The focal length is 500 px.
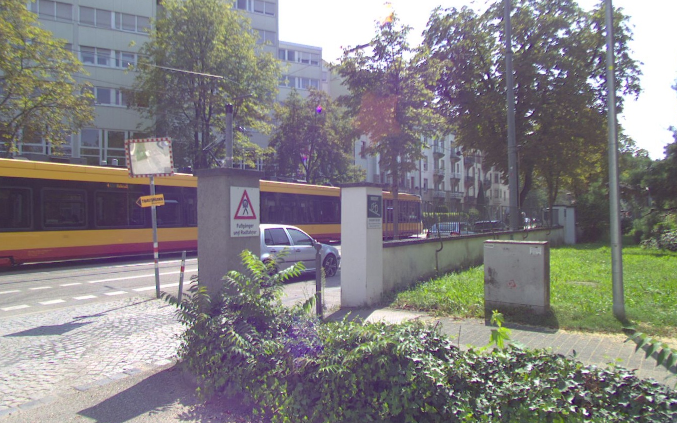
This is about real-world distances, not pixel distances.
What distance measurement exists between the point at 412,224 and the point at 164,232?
39.3 ft

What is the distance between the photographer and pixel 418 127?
65.4 ft

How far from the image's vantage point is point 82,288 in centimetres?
1112

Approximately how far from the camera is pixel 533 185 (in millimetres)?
34266

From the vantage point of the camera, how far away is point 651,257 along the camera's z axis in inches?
595

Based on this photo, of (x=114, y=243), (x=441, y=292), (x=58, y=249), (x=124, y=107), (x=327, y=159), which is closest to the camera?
(x=441, y=292)

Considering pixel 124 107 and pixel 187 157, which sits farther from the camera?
pixel 124 107

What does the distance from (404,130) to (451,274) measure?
905 centimetres

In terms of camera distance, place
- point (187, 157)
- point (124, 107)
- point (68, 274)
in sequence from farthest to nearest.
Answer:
1. point (124, 107)
2. point (187, 157)
3. point (68, 274)

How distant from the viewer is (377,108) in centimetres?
1823

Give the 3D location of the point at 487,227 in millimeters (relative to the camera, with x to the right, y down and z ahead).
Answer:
(3888, 402, 13736)

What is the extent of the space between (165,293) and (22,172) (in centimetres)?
722

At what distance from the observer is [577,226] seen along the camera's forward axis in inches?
1047

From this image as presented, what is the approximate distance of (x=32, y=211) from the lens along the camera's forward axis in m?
16.4

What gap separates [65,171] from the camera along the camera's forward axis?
49.8 feet

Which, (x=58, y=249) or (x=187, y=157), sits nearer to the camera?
(x=58, y=249)

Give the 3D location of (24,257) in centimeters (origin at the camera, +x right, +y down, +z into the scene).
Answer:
(-952, 138, 1420)

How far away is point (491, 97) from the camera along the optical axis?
2849 cm

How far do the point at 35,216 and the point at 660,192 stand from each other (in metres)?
21.1

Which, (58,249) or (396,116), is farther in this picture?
(396,116)

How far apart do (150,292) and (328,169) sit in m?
34.4

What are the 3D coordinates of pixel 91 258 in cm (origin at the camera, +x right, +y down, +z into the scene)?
(-826, 154, 1588)

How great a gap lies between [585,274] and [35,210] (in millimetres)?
16786
